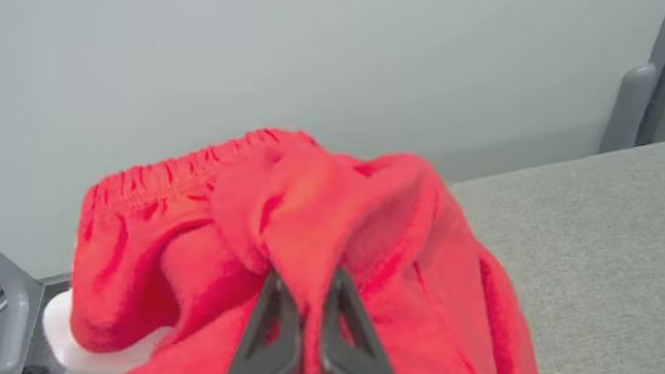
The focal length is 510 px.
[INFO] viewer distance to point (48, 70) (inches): 20.8
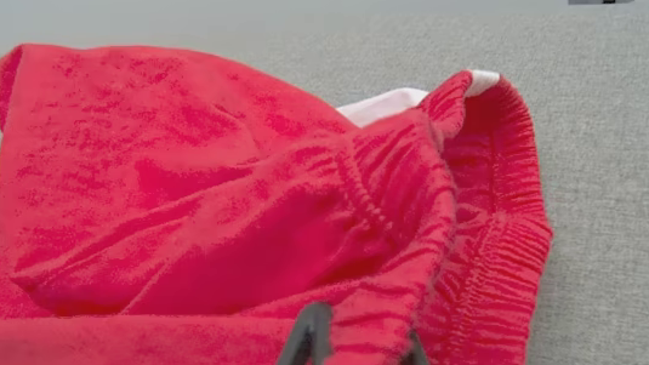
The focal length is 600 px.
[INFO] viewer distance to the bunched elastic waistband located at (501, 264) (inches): 7.1
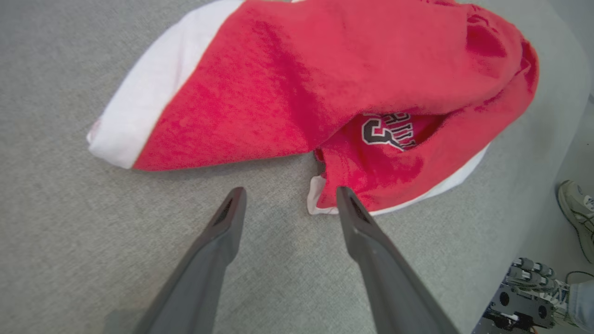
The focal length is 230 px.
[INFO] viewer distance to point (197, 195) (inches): 5.3
